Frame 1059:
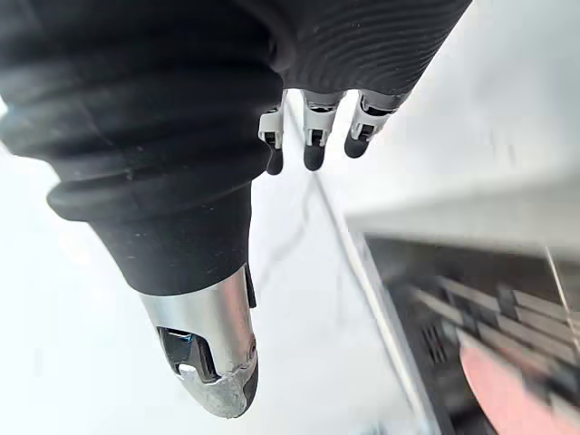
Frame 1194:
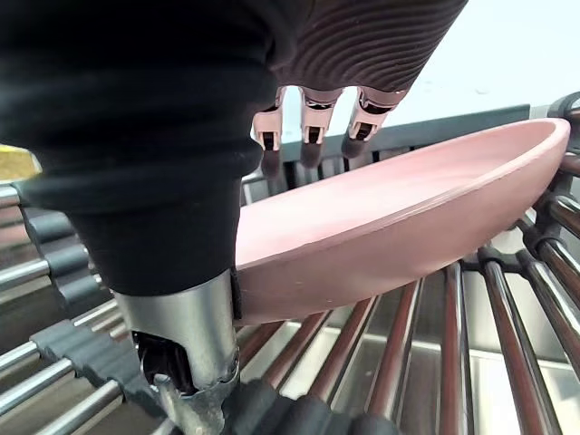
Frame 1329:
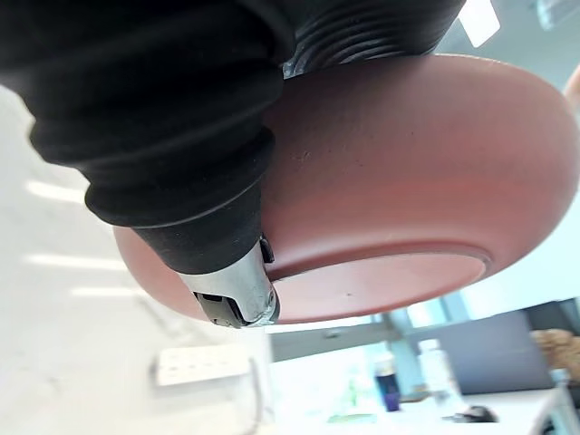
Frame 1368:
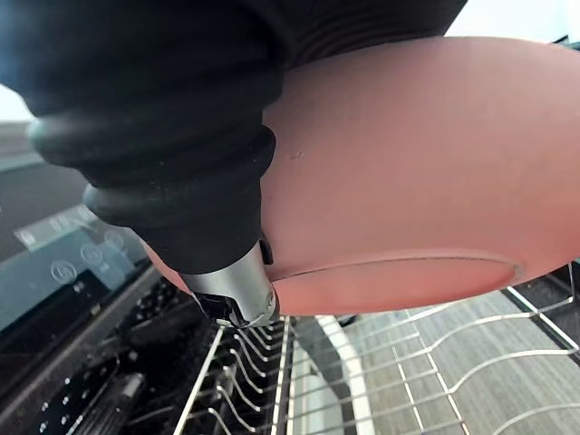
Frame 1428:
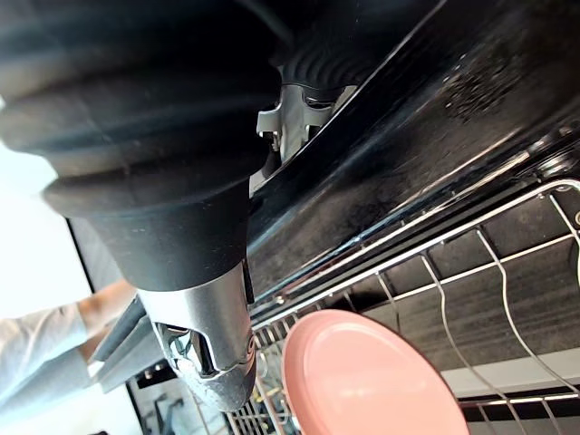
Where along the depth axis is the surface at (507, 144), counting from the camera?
9.2 centimeters
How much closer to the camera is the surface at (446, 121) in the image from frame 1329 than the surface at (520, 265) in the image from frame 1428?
5.4 centimeters
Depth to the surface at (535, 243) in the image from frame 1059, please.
15.3 centimeters
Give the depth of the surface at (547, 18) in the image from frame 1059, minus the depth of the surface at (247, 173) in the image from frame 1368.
4.3 centimeters
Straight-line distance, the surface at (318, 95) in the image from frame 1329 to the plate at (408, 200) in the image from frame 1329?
4.6 centimeters
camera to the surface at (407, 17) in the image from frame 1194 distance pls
6.8 centimeters
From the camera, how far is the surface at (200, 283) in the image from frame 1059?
6.7 centimeters
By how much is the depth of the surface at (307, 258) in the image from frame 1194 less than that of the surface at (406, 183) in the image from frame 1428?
2.6 centimeters
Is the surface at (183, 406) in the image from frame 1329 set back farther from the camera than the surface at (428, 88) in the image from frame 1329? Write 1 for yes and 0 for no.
1
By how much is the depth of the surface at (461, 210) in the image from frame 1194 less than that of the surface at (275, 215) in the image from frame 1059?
38.4 centimeters
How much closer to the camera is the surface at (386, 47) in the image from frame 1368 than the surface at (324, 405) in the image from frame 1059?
42.9 centimeters
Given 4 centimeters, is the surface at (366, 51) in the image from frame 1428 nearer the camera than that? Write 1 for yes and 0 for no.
0
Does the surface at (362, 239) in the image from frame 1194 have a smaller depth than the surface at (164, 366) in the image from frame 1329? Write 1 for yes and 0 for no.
1
